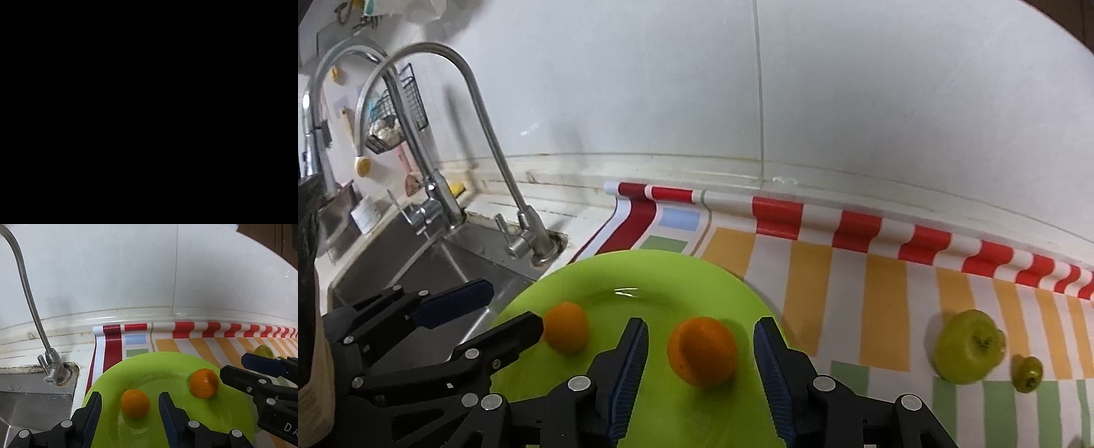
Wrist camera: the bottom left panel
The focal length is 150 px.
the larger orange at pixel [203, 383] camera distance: 17.1 cm.
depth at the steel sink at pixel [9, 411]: 19.8 cm.
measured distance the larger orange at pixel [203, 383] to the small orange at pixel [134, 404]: 8.9 cm.
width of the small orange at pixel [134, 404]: 3.3 cm.
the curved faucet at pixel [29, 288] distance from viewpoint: 14.3 cm.
